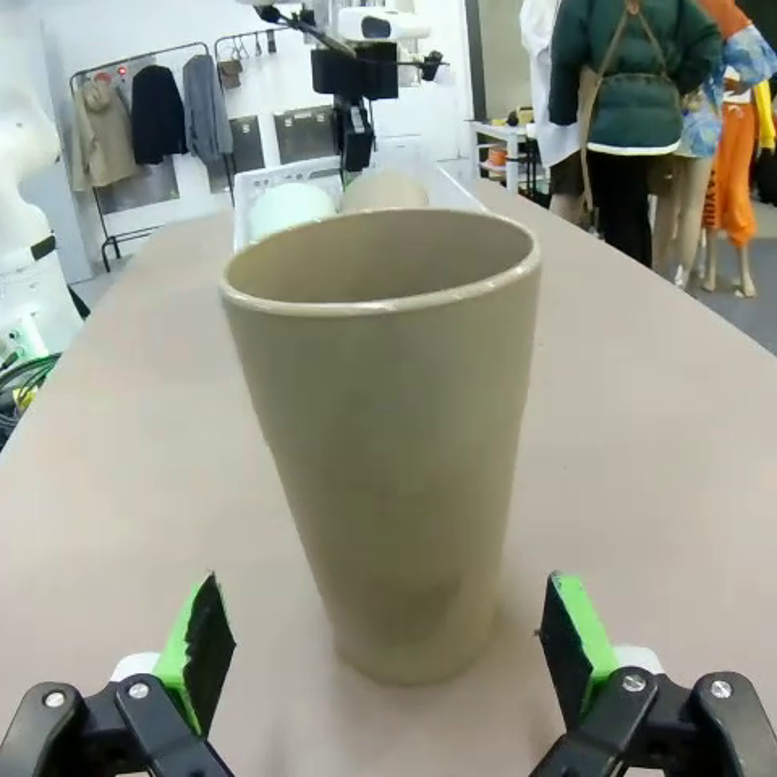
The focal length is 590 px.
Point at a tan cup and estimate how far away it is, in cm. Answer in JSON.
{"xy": [381, 324], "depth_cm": 12.0}
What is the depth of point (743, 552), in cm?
24.1
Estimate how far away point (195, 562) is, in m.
0.281
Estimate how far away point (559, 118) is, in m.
1.810
